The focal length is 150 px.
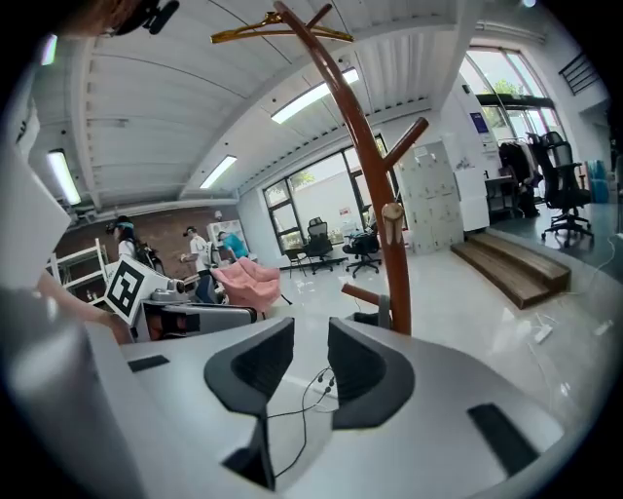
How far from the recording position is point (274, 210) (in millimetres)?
4542

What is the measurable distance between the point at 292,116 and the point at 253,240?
3783 mm

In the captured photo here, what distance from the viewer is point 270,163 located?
3595 mm

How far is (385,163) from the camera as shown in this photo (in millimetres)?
180

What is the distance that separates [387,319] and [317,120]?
335.8cm

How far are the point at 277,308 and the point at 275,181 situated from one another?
3.65 metres

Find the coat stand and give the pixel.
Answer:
(375,175)

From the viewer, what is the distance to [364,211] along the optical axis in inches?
132.77

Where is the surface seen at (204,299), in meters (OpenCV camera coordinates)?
(-1.237, 0.612, 1.436)

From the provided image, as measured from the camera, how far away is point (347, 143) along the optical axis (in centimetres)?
296.2

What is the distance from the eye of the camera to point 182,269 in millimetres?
3060

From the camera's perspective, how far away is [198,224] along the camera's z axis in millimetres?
3537

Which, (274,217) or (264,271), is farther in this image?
(274,217)

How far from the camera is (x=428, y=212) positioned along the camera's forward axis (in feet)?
7.00

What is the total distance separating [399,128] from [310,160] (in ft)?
7.25

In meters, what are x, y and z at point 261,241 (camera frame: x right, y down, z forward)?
(-1.641, -0.190, 4.669)

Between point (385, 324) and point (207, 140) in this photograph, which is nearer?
point (385, 324)

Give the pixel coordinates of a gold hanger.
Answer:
(283, 29)

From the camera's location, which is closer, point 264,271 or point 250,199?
point 264,271
